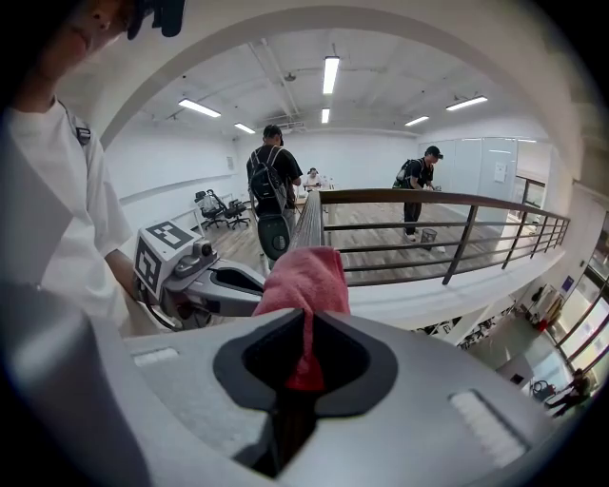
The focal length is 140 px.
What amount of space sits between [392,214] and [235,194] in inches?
217.47

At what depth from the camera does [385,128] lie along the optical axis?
4269 mm

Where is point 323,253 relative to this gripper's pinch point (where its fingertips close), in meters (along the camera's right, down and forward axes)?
(0.024, -0.038, 0.058)

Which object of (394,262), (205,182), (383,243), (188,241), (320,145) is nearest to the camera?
(188,241)

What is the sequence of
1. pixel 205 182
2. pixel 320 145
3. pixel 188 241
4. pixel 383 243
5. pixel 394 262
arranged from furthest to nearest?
pixel 320 145, pixel 205 182, pixel 383 243, pixel 394 262, pixel 188 241

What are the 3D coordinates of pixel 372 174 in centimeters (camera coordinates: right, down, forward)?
(253.5, -261.6, 514.9)

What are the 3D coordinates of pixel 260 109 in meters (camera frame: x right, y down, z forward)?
(-1.476, -4.029, 3.421)

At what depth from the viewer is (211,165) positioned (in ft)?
12.820

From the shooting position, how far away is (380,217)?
3.053 meters

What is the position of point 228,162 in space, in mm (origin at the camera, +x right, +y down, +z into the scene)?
(-3045, -3017, 4743)

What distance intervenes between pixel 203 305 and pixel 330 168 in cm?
586.9

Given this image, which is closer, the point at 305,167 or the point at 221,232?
the point at 221,232

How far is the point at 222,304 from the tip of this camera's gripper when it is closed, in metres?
0.099

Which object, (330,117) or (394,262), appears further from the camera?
(330,117)

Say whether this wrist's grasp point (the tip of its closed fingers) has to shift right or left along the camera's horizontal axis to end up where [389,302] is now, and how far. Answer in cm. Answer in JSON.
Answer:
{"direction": "right", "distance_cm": 65.8}

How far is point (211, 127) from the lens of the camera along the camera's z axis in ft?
10.949

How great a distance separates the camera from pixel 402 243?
79.02 inches

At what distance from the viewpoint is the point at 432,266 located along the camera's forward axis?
4.843 ft

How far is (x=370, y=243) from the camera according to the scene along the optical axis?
2101mm

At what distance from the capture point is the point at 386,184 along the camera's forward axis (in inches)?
205.59

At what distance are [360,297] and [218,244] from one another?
2608 mm

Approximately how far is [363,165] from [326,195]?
5443 millimetres

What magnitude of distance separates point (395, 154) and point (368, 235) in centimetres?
480.4

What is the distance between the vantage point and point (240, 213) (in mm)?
3384

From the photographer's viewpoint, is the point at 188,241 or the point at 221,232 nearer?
the point at 188,241

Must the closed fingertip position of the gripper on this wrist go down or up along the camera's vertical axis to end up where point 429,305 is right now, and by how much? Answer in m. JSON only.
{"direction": "down", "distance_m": 0.481}

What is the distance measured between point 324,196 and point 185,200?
4.188 meters
